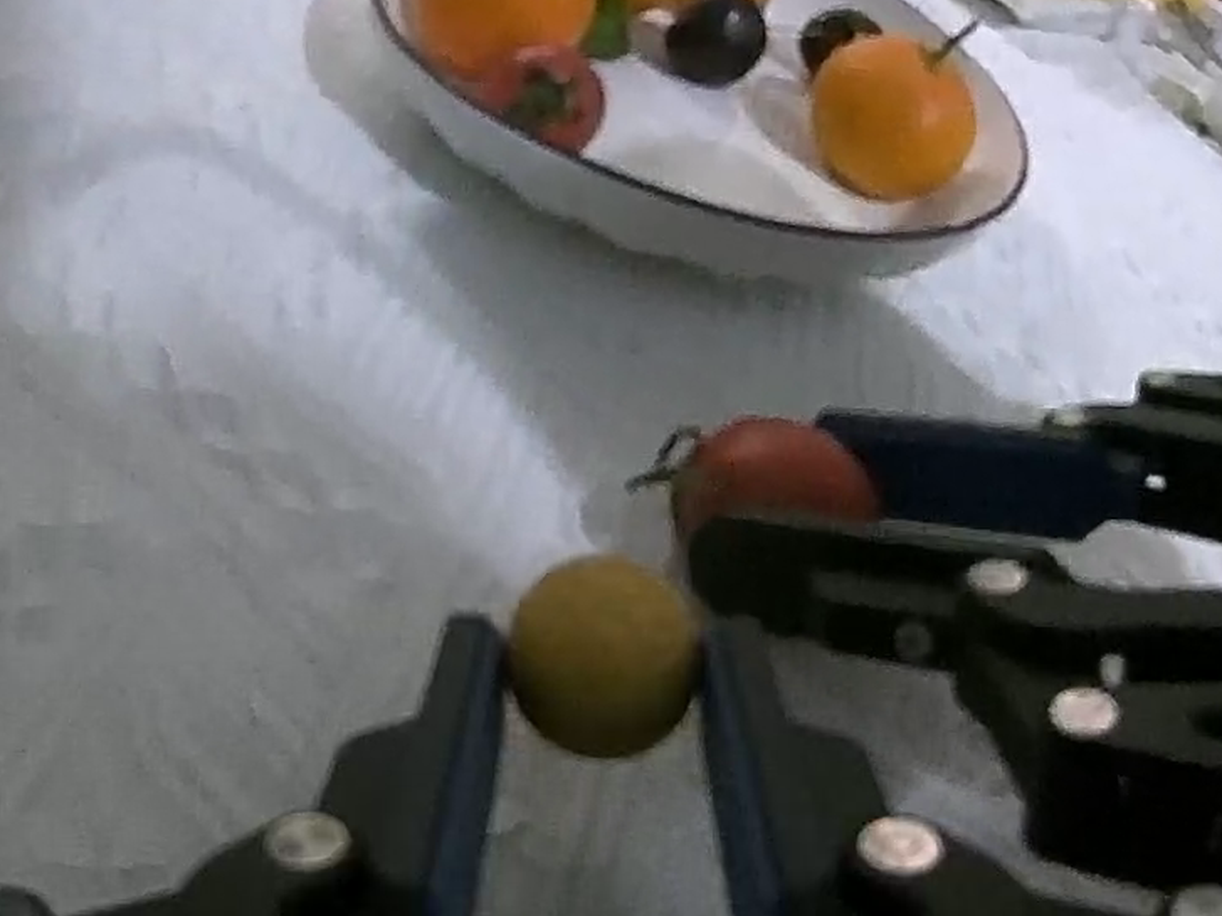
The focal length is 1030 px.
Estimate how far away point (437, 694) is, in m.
0.103
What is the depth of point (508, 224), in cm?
22.0
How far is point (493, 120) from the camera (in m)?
0.196
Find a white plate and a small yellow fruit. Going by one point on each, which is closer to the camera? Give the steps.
White plate: at (716, 147), depth ≈ 25.5 cm
Small yellow fruit: at (604, 647), depth ≈ 11.3 cm
Depths: 11.3 < 25.5
Closer to the camera: small yellow fruit
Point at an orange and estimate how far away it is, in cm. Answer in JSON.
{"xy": [895, 110], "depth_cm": 23.7}
